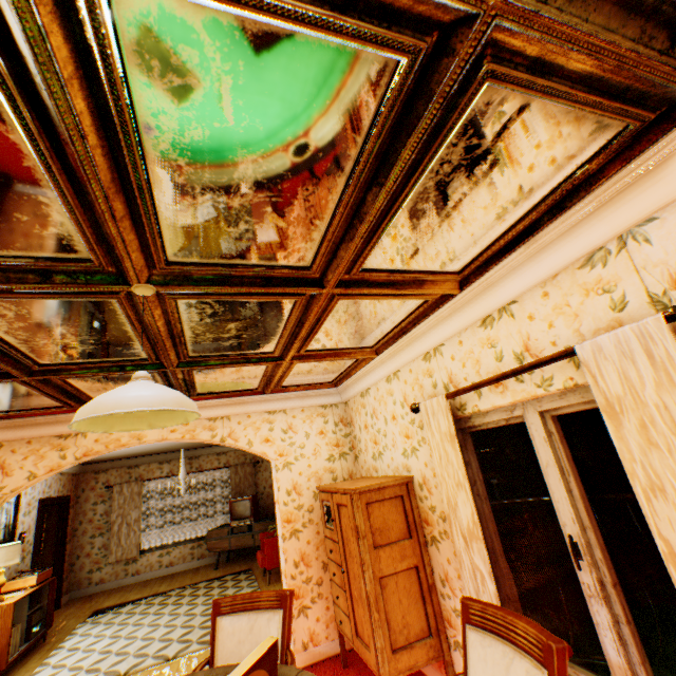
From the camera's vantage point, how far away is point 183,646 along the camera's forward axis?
4.84m

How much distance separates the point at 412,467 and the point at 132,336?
281 cm

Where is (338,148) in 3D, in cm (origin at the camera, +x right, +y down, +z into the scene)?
(0, -66, 118)

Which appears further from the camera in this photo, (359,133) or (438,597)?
(438,597)

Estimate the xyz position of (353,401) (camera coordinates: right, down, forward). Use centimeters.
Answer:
(22, 92, 489)

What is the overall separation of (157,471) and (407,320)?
10209mm

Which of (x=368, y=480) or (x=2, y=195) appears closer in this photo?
(x=2, y=195)

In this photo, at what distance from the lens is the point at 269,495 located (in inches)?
423

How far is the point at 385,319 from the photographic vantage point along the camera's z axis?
2791 millimetres

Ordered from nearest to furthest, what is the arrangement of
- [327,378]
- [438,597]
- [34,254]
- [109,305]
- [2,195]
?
[2,195]
[34,254]
[109,305]
[438,597]
[327,378]

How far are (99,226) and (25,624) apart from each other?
782cm

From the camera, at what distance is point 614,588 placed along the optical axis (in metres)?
1.83

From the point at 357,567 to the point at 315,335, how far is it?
7.30ft

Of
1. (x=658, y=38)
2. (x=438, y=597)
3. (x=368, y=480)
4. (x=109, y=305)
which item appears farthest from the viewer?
(x=368, y=480)

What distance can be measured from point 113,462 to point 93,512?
1323 mm

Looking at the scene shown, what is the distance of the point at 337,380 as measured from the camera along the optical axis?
464 centimetres

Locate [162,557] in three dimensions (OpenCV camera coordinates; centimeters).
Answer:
(-487, 606, 935)

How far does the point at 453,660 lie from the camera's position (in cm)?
297

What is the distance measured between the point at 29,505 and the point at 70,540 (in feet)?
8.60

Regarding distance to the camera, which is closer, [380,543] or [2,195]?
[2,195]

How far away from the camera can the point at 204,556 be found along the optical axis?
9656 mm

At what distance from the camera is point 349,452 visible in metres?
4.95

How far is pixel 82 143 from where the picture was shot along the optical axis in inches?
38.0
